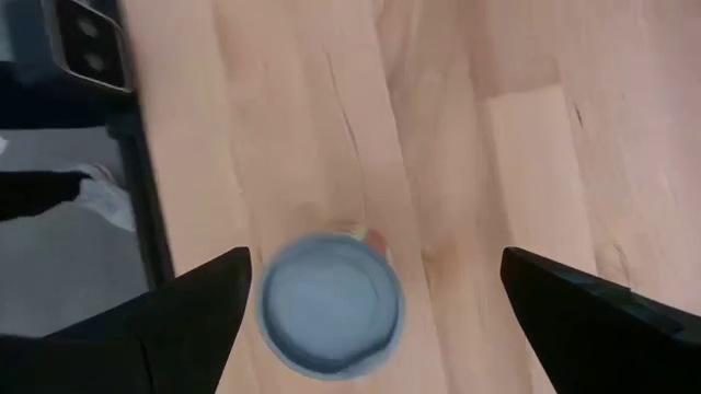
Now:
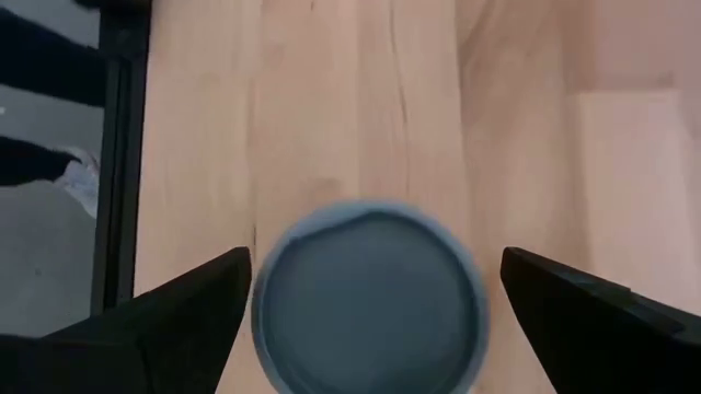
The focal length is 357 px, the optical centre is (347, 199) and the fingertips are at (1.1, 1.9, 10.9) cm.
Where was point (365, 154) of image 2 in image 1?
[329, 179]
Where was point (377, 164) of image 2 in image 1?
[339, 185]
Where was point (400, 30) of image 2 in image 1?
[338, 73]
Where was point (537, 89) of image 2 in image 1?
[454, 101]
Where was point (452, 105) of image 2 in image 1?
[390, 127]
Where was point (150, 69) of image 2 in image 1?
[150, 135]
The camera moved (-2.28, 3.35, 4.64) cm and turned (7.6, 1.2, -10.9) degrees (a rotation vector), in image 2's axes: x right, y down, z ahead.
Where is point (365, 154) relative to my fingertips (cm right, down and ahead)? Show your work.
Match in image 1: (329, 179)
Lens distortion: small
Without the rotation = (329, 179) rotated by (-7.6, -1.2, 10.9) degrees = (321, 222)
Shift in y = 222 - 154 = 68 px
Pixels from centre = 222 - 199 = 23 px
Depth = (focal length × move down - pixels from centre × move ahead) / shift = (357 × 3.35 - 23 × 4.64) / 68 = (1195.95 - 106.72) / 68 = 1089.23 / 68 = 16.0 cm
Right of the camera = (x - centre x) × depth / focal length = (365 - 347) × 16.0 / 357 = 0.8 cm
Down from the camera = (y - centre y) × depth / focal length = (154 - 199) × 16.0 / 357 = -2.0 cm
Offset = (right, down, depth) - fingertips = (0.8, -2.0, 16.0) - (1.1, 1.9, 10.9) = (-0.3, -3.9, 5.1) cm
If I closed now, would that point be between the fingertips? no
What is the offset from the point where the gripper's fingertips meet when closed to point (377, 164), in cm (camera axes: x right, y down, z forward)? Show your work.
Match in image 1: (339, 185)
Lens distortion: small
Without the rotation = (339, 185) rotated by (-7.6, -1.2, 10.9) degrees = (330, 230)
Shift in y = 230 - 164 = 66 px
Pixels from centre = 230 - 199 = 31 px
Depth = (focal length × move down - pixels from centre × move ahead) / shift = (357 × 3.35 - 31 × 4.64) / 66 = (1195.95 - 143.84) / 66 = 1052.11 / 66 = 15.9 cm
Right of the camera = (x - centre x) × depth / focal length = (377 - 347) × 15.9 / 357 = 1.3 cm
Down from the camera = (y - centre y) × depth / focal length = (164 - 199) × 15.9 / 357 = -1.6 cm
Offset = (right, down, depth) - fingertips = (1.3, -1.6, 15.9) - (1.1, 1.9, 10.9) = (0.2, -3.5, 5.0) cm
If I closed now, would that point be between the fingertips? no
